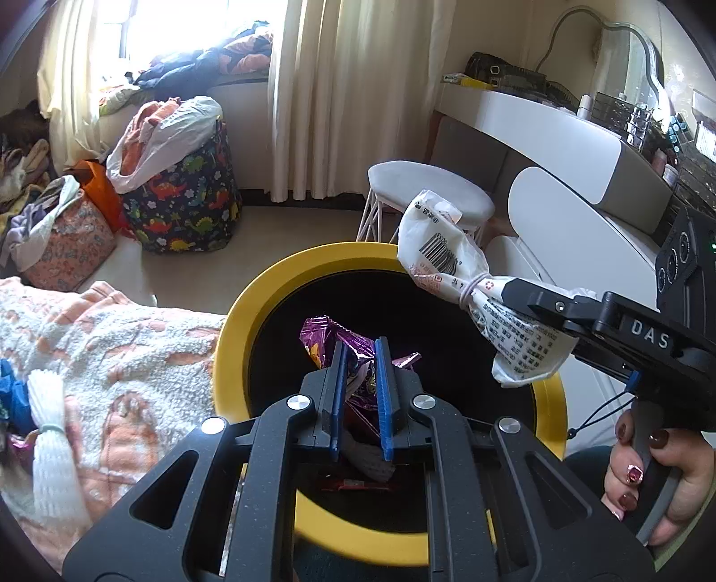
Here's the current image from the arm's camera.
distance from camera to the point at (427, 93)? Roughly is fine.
I'd estimate 90 centimeters.

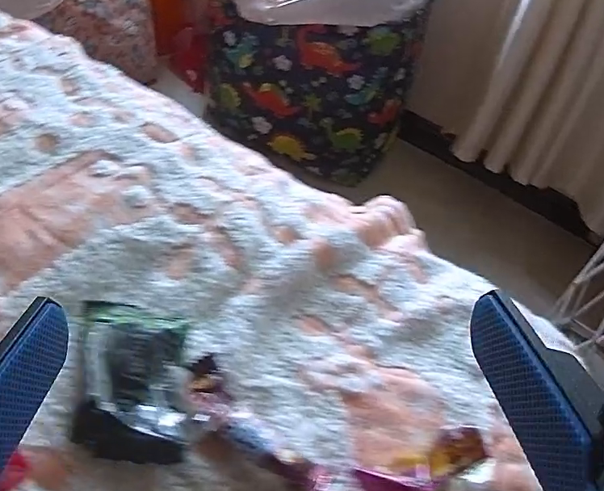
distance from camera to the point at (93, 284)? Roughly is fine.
I'd estimate 22 centimeters.

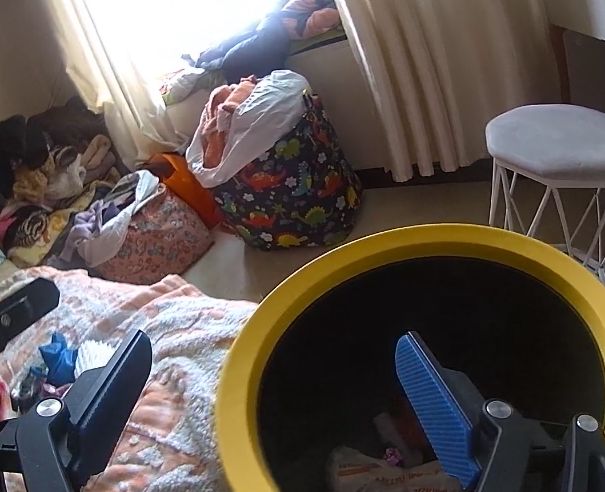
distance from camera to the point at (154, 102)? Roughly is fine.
I'd estimate 154 centimeters.

